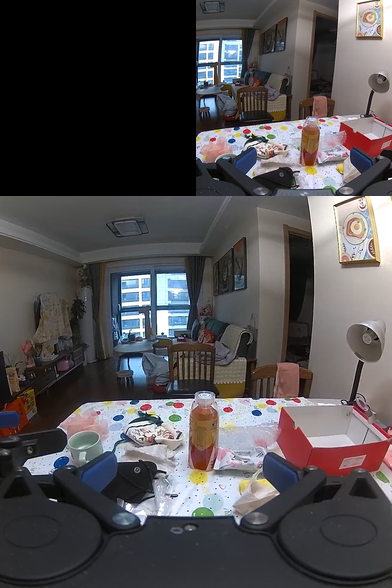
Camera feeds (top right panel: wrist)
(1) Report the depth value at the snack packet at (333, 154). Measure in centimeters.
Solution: about 57.5 centimeters
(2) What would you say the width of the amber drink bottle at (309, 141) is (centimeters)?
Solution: about 6.5 centimeters
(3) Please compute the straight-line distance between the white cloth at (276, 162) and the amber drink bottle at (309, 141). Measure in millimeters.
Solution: about 132 millimeters
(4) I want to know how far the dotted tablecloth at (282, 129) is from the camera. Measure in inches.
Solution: about 32.0 inches
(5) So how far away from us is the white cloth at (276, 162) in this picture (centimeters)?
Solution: about 44.2 centimeters
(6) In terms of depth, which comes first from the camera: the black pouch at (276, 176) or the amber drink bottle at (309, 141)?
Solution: the black pouch
